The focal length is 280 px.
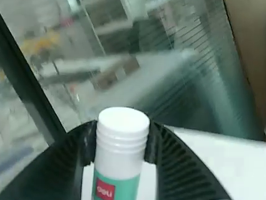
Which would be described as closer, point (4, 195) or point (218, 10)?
point (4, 195)

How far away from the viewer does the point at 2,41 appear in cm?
55.0

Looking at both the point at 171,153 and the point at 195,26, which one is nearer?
the point at 171,153

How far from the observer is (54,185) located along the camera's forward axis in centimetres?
9.2

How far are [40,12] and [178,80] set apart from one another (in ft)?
1.419

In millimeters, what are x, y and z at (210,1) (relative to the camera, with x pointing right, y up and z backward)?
(239, 307, -868)

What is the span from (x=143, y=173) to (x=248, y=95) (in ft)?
2.105

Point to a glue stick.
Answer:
(121,149)

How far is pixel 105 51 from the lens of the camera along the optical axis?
0.694 metres

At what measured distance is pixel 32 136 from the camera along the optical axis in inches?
24.31

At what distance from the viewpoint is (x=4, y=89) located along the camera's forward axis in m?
0.570

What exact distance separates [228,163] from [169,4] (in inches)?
19.08

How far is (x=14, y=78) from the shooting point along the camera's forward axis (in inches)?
22.52

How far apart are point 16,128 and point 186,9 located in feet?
1.853

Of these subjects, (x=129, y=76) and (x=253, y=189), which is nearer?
(x=253, y=189)

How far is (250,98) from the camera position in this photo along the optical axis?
3.405 feet

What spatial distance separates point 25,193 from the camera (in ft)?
0.285

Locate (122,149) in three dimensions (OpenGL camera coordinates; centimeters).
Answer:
(-0.4, -2.1, -12.2)
